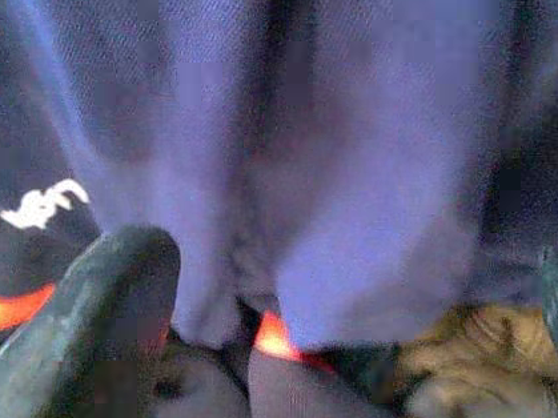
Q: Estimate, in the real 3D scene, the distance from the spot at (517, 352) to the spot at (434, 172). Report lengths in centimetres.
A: Somewhere around 9.2 cm.
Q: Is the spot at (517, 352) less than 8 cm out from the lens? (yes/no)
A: No.
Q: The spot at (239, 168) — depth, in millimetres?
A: 132 mm.
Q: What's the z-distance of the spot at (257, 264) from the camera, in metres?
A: Roughly 0.169 m.
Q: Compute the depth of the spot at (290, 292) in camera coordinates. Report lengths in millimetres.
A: The spot at (290, 292) sits about 166 mm away.
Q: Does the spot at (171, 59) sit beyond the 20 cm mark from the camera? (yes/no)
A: No.
